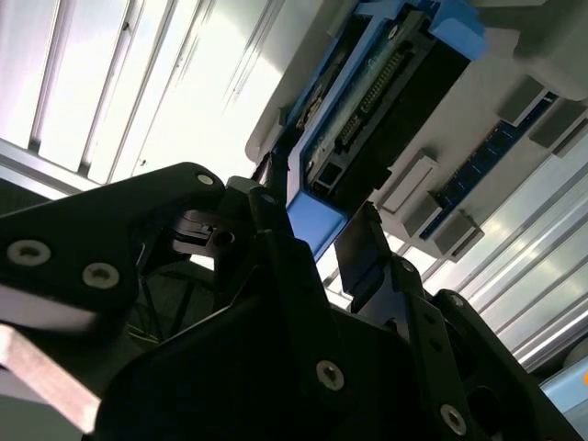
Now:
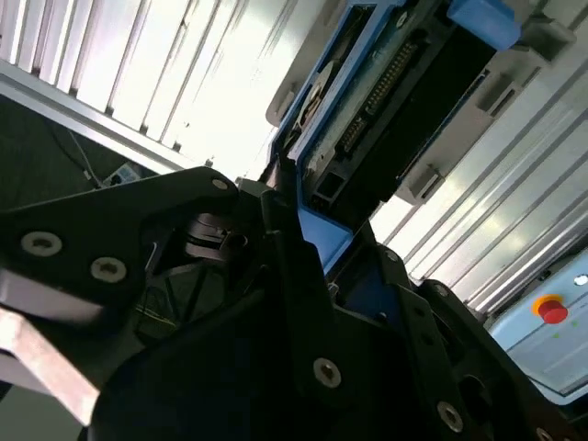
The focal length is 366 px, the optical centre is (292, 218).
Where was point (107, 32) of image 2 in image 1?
[18, 38]
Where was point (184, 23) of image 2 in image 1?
[128, 27]
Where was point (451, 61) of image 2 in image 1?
moved
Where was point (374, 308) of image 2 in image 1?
on the gripper
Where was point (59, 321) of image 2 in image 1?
on the gripper
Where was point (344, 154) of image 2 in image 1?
moved
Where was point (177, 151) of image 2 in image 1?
hidden
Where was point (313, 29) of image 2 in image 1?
[311, 33]
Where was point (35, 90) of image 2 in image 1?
out of view
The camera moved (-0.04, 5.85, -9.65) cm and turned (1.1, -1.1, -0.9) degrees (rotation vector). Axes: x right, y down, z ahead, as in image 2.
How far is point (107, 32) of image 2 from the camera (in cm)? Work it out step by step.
In image 1: (18, 38)
Lens distortion: small
Without the rotation = (18, 38) rotated by (-1.1, 1.1, 0.9) degrees = (34, 45)
Shift in x = 34 - 107 = -73 px
Pixels from centre = 34 - 292 = -258 px
Depth = (focal length * move right - pixels from centre * move ahead) / shift = (366 * (-0.04) - (-258) * (-9.65)) / (-73) = (-14.64 - 2489.7) / (-73) = -2504.34 / (-73) = 34.3 cm
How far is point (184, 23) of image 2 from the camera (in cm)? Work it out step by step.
In image 1: (128, 27)
Lens distortion: small
Without the rotation = (128, 27) rotated by (-1.1, 1.1, 0.9) degrees = (141, 35)
Shift in x = 141 - 184 = -43 px
Pixels from centre = 141 - 292 = -151 px
Depth = (focal length * move right - pixels from centre * move ahead) / shift = (366 * (-0.04) - (-151) * (-9.65)) / (-43) = (-14.64 - 1457.15) / (-43) = -1471.79 / (-43) = 34.2 cm
